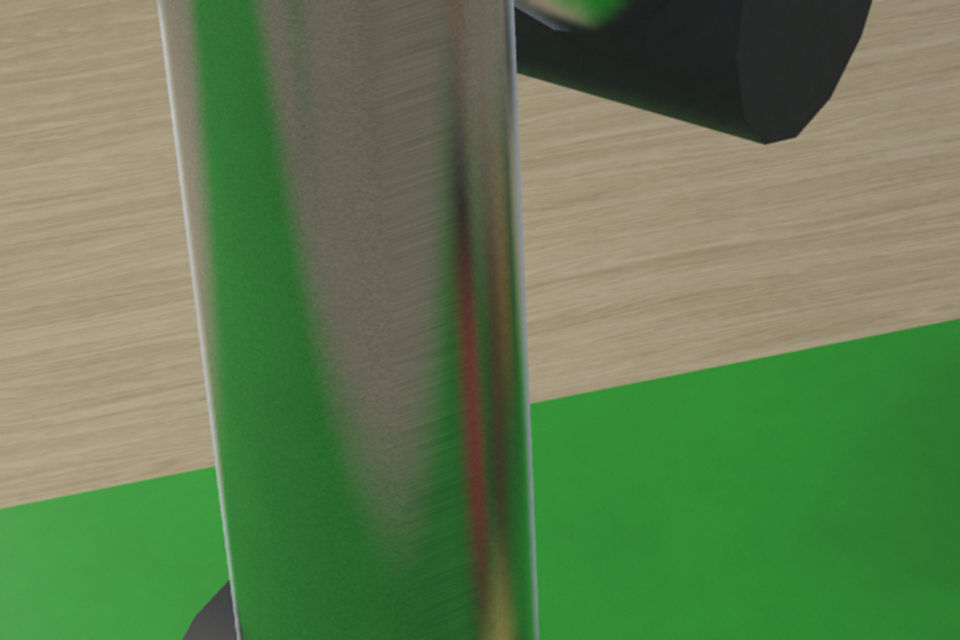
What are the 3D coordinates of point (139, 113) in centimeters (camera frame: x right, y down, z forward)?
(-28.0, -17.0, 248.3)

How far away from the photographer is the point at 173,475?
3.663ft

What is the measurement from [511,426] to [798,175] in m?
1.67

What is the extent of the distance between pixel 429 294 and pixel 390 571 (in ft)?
0.27

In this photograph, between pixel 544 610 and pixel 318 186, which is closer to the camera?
pixel 318 186

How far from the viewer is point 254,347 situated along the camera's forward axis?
70.7 centimetres

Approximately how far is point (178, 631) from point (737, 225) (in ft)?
4.37

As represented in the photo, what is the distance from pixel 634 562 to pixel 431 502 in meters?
0.35

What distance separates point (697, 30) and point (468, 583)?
0.17m

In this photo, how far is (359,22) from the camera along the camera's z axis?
64.5cm

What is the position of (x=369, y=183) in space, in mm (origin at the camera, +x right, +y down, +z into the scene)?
(-25, -30, 671)

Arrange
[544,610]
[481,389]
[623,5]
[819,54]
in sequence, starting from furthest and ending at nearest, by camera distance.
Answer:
[544,610] > [819,54] > [623,5] > [481,389]

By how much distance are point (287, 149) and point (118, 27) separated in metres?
1.96

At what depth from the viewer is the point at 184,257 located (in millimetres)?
2319

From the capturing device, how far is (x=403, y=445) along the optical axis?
718 mm

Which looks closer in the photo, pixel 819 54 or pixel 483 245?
pixel 483 245

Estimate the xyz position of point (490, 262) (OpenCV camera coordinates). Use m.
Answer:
(0.002, -0.013, 0.706)

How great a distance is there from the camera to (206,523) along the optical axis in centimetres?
109.4

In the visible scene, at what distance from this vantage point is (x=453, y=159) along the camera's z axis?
677 mm

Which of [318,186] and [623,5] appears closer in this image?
[318,186]

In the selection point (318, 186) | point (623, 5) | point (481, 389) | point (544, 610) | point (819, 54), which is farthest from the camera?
point (544, 610)

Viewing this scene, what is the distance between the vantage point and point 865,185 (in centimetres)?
237.0

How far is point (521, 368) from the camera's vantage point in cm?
74.5
